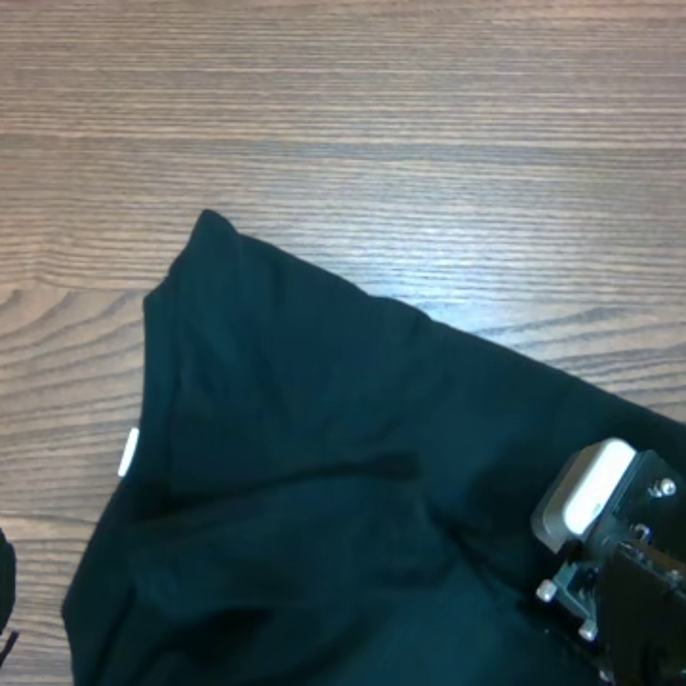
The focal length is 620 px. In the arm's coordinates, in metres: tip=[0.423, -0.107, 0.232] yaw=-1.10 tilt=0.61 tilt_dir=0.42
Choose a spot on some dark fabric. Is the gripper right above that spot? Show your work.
Dark fabric: pixel (315, 553)
Spot straight below the gripper: (291, 478)
Error right in the picture ≈ 0.012 m
Error up in the picture ≈ -0.038 m
Picture right, in the arm's axes = (cos(yaw), sin(yaw)) = (cos(-1.10), sin(-1.10)) = (0.454, -0.891)
Picture up, in the arm's axes = (-sin(yaw), cos(yaw)) = (0.891, 0.454)
Move = error right × picture right + error up × picture up = 0.012 × (0.454, -0.891) + (-0.038) × (0.891, 0.454) = (-0.028, -0.028) m
New position = tip + move = (0.423, -0.107) + (-0.028, -0.028) = (0.395, -0.135) m
Length of the move = √((-0.028)² + (-0.028)²) = 0.040 m
Lined up (within 0.02 m)? 0.040 ≥ 0.02, so no
